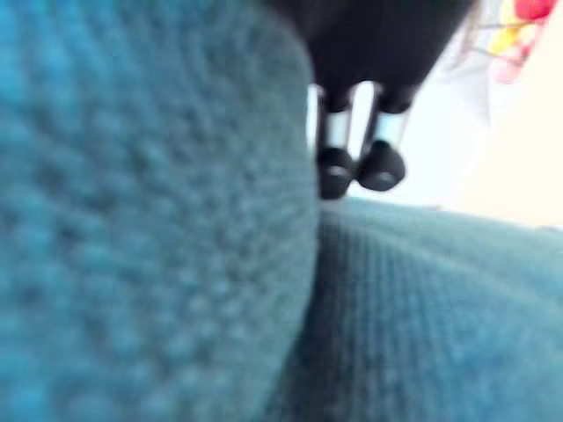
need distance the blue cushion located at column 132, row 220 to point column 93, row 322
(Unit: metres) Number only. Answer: 0.015
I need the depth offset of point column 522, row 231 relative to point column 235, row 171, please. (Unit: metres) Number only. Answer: 0.052
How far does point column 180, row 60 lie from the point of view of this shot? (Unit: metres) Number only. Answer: 0.040
